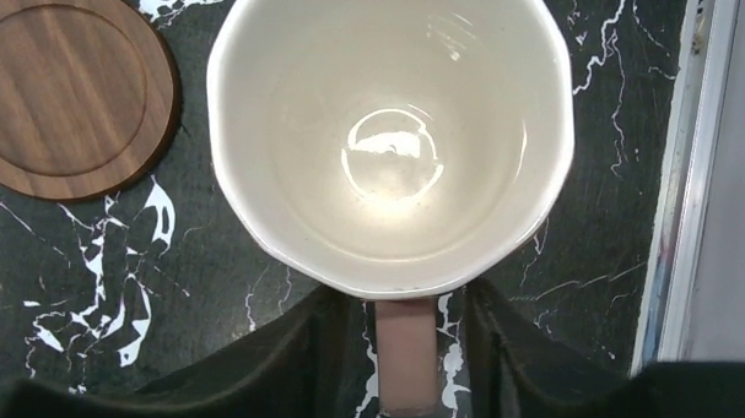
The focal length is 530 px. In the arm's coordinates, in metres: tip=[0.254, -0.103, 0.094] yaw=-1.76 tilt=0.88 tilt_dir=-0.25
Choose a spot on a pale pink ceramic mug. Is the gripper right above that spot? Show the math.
Pale pink ceramic mug: pixel (393, 134)
Going straight down, the gripper lands at: (403, 288)
Error right in the image ≈ -0.002 m
Error up in the image ≈ 0.043 m
Image right, in the arm's axes = (cos(yaw), sin(yaw)) = (cos(-1.76), sin(-1.76)) = (-0.188, -0.982)
Image up, in the arm's axes = (-sin(yaw), cos(yaw)) = (0.982, -0.188)
Move = error right × image right + error up × image up = -0.002 × (-0.188, -0.982) + 0.043 × (0.982, -0.188) = (0.043, -0.006) m
Target = tip + move = (0.254, -0.103) + (0.043, -0.006) = (0.297, -0.109) m
Length of the move = √(0.043² + (-0.006)²) = 0.043 m
Lined up (within 0.02 m)? 0.043 ≥ 0.02, so no
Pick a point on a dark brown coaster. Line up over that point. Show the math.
Dark brown coaster: pixel (60, 85)
Going straight down, the gripper lands at: (403, 288)
Error right in the image ≈ -0.136 m
Error up in the image ≈ 0.077 m
Image right, in the arm's axes = (cos(yaw), sin(yaw)) = (cos(-1.76), sin(-1.76)) = (-0.188, -0.982)
Image up, in the arm's axes = (-sin(yaw), cos(yaw)) = (0.982, -0.188)
Move = error right × image right + error up × image up = -0.136 × (-0.188, -0.982) + 0.077 × (0.982, -0.188) = (0.101, 0.119) m
Target = tip + move = (0.254, -0.103) + (0.101, 0.119) = (0.355, 0.016) m
Length of the move = √(0.101² + 0.119²) = 0.156 m
Already lined up (within 0.02 m)? 0.156 ≥ 0.02, so no
